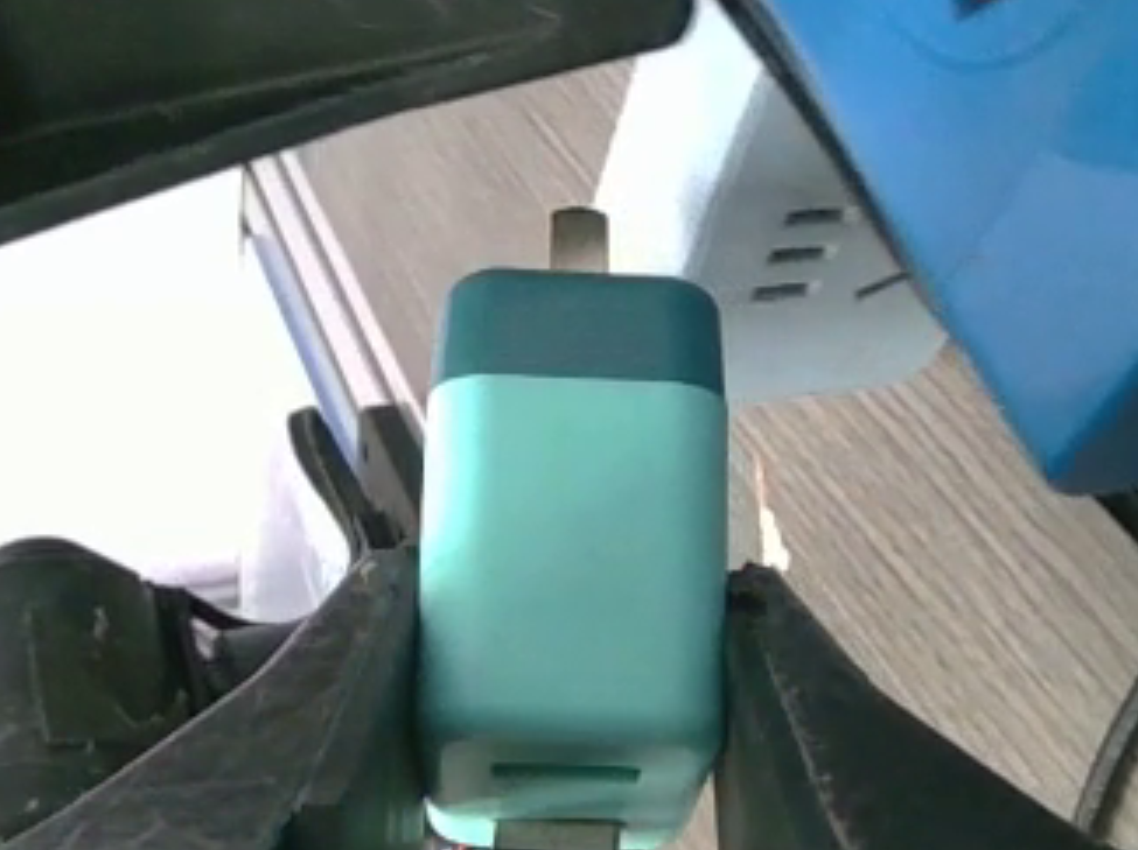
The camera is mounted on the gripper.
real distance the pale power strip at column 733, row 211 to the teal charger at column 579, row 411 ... 1.5 inches
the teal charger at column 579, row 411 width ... 1.0 inches
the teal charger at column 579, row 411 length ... 1.9 inches
